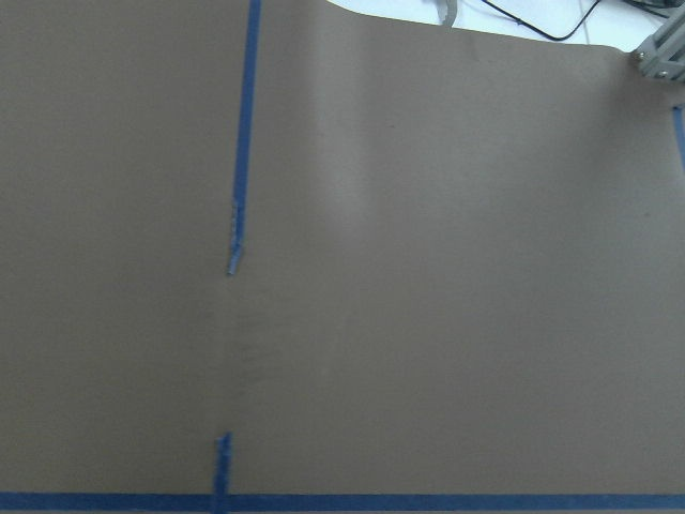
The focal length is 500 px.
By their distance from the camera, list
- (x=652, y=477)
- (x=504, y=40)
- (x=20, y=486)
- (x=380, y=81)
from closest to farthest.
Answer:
(x=20, y=486), (x=652, y=477), (x=380, y=81), (x=504, y=40)

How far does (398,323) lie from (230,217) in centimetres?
14.5

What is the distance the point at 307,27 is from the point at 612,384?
38.1 centimetres

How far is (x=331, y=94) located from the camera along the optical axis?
0.415m

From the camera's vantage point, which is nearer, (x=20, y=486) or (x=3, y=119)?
(x=20, y=486)

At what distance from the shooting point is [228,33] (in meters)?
0.419

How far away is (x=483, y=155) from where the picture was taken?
41.8 centimetres

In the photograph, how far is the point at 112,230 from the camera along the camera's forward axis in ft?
1.144

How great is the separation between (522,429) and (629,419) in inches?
3.35

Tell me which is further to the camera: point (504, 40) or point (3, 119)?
point (504, 40)

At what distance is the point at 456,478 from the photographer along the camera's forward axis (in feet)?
1.084

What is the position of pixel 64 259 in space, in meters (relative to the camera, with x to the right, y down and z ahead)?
(-0.189, 0.000, 0.337)

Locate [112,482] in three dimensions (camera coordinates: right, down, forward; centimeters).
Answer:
(-13.8, 13.4, 29.8)

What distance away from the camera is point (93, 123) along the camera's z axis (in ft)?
1.224

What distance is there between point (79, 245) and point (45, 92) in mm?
129

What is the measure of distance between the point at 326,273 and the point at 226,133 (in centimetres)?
13.7

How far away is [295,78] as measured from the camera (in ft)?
1.361

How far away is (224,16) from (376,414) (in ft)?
1.139

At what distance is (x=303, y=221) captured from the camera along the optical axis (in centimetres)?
37.3

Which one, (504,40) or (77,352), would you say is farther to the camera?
(504,40)

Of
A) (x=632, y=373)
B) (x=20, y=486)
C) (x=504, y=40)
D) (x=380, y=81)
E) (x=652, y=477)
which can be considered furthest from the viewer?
(x=504, y=40)

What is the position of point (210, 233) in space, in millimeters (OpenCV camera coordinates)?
(-96, -19, 359)

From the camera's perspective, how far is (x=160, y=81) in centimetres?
39.4
